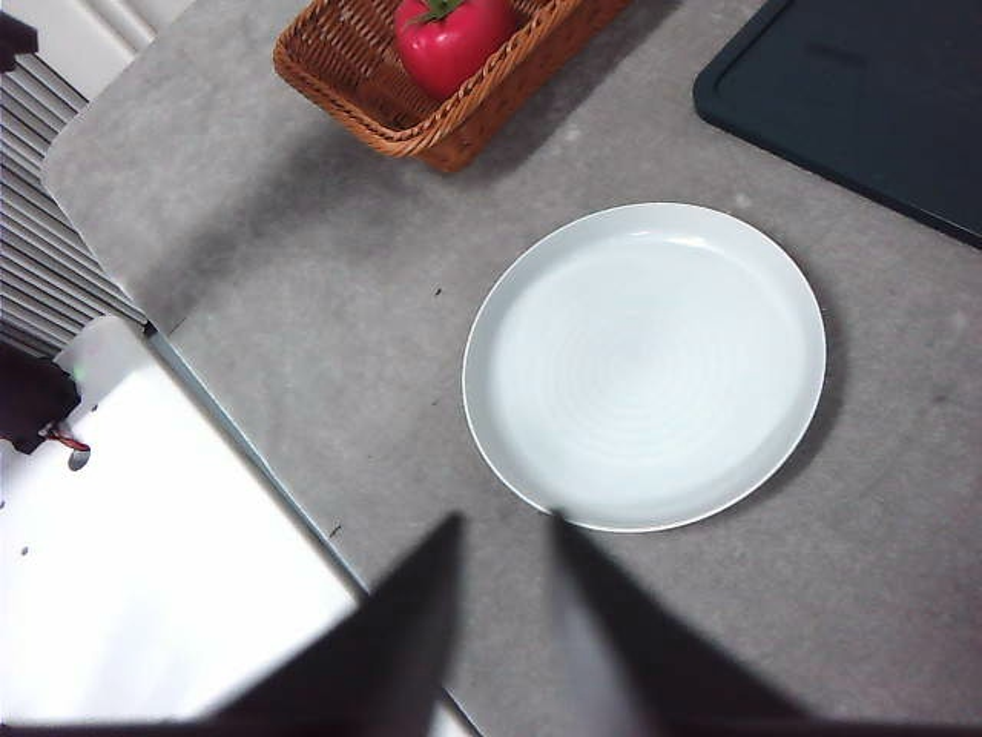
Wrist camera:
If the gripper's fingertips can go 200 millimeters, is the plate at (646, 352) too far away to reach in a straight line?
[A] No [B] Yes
[B]

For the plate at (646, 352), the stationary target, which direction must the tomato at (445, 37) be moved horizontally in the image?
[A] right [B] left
[A]

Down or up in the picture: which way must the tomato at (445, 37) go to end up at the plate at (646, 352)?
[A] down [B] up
[A]

